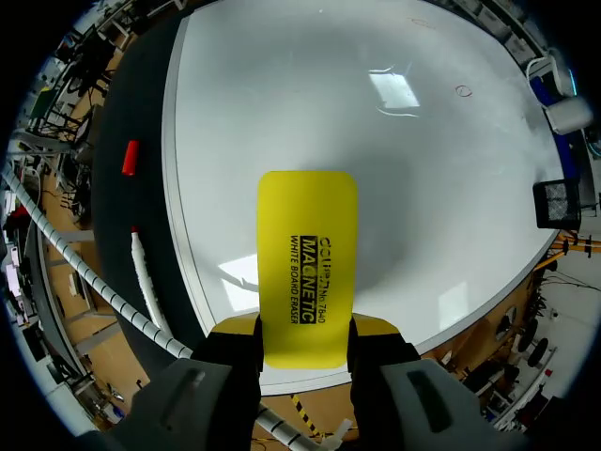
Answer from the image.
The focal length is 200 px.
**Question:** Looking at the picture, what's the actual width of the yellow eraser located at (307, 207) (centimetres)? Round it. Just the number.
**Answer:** 4

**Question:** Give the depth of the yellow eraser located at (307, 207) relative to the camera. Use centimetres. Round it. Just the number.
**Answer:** 8

